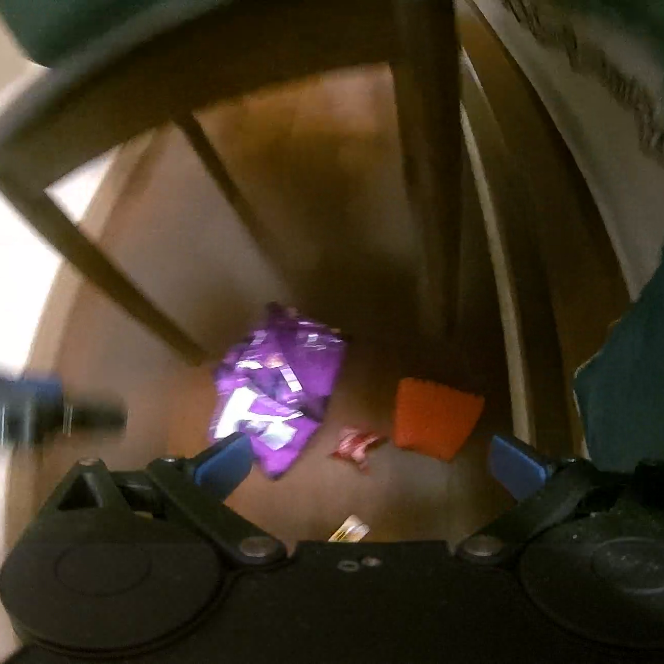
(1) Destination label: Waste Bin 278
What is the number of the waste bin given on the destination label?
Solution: Waste Bin 278
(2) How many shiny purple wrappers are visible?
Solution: There is one shiny purple wrapper.
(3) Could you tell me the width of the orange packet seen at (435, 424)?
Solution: In reality, the orange packet seen at (435, 424) is 99 millimeters wide.
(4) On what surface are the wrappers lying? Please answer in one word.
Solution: Floor
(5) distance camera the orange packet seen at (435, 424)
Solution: The camera is separated from the orange packet seen at (435, 424) by 448 millimeters.
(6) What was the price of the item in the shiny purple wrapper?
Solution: The photo cannot show that.
